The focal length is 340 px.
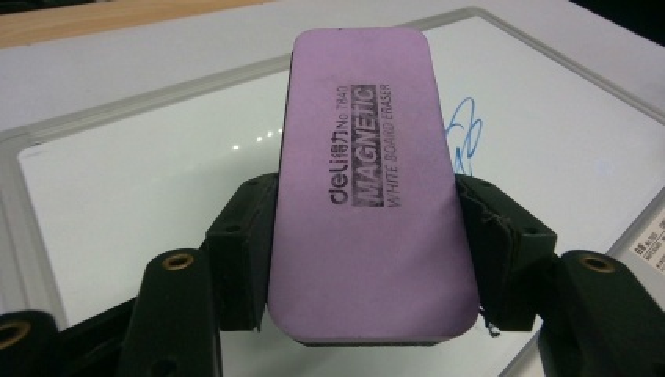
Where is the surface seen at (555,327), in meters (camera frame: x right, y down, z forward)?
(0.042, 0.026, 0.063)

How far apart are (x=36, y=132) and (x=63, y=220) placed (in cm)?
6.8

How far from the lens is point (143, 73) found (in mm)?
251

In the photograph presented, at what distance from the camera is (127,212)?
173 mm

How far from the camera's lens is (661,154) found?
10.43 inches

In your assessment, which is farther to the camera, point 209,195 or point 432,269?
point 209,195

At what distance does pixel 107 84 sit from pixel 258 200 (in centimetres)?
22.7

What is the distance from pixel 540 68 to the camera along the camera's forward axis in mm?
323

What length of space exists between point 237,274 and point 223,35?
283 mm

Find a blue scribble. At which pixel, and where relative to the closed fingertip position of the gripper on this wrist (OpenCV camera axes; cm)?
[461, 137], offset (8.3, -4.4, 13.1)

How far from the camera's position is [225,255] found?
67 mm

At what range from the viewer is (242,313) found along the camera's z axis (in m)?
0.07

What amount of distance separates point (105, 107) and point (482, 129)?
259mm

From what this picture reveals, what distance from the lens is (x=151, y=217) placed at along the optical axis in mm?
173

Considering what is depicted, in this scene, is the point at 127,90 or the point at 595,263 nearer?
the point at 595,263

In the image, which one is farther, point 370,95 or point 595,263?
point 370,95

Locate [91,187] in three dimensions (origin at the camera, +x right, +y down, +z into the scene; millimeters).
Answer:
(-128, -1, 180)

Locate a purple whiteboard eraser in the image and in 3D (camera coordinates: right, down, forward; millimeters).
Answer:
(369,181), at (9, -2, 88)

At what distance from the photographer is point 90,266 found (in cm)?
15.5
